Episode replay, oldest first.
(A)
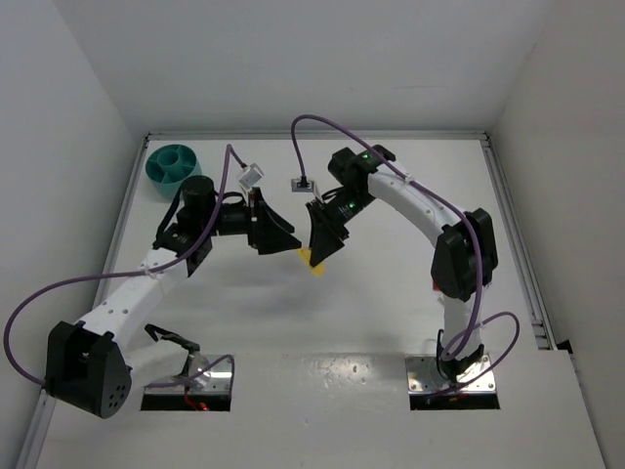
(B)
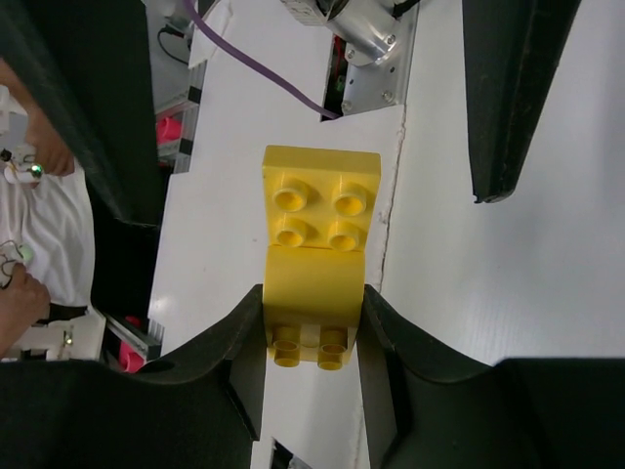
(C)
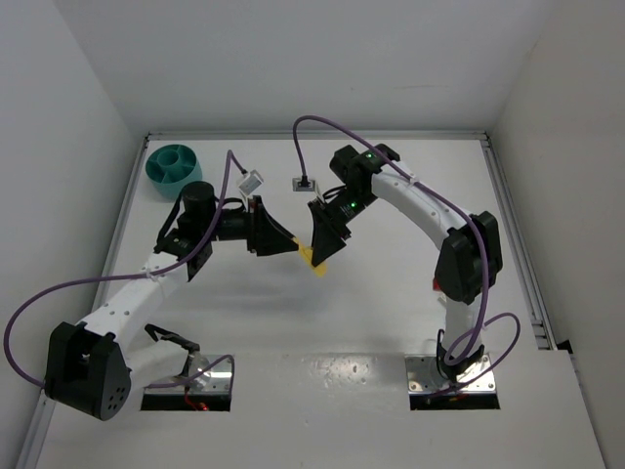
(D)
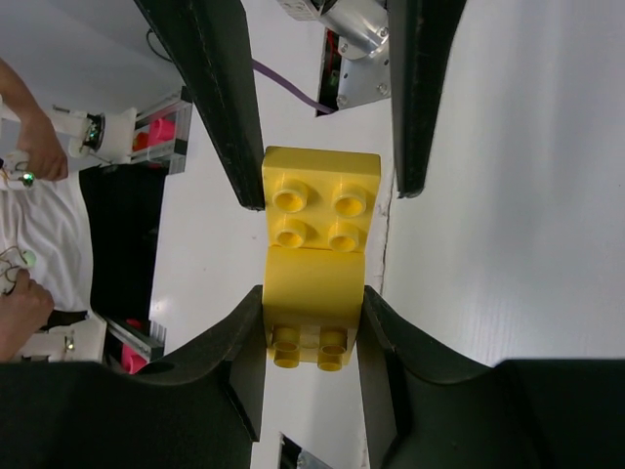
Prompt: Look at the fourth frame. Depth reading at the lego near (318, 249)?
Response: 4.8 in

